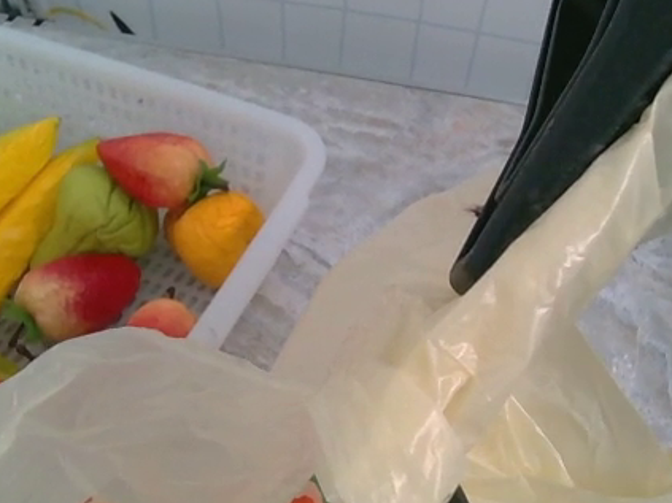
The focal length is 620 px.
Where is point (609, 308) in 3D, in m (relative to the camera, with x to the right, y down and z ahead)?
(0.208, 0.043, 0.455)

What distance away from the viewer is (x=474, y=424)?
3.35 inches

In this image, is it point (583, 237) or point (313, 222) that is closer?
point (583, 237)

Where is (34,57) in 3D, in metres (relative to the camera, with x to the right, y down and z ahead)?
(-0.212, -0.137, 0.463)

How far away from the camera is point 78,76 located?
1.501 ft

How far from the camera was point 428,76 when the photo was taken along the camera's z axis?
70.4 cm

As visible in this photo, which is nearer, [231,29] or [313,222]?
[313,222]

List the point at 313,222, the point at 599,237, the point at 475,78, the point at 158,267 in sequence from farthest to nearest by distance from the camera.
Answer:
the point at 475,78
the point at 313,222
the point at 158,267
the point at 599,237

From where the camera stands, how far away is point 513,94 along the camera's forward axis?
696mm

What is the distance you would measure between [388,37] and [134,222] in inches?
14.90

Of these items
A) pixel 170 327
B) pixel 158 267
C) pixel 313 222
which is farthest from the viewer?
pixel 313 222

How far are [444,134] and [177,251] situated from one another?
0.279m

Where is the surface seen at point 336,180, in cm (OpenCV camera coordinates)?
(0.1, -6.1, 53.5)

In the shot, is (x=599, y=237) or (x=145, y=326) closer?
(x=599, y=237)

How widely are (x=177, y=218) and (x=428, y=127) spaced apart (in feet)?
0.869

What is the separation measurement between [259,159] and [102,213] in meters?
0.107

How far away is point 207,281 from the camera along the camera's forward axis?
16.81 inches

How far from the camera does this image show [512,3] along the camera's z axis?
2.034 ft

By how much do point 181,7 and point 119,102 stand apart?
0.982ft

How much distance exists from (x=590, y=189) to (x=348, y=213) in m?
0.437

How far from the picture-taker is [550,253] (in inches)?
2.97

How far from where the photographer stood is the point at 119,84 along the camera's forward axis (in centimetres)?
44.7

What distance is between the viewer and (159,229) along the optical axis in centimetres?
47.3
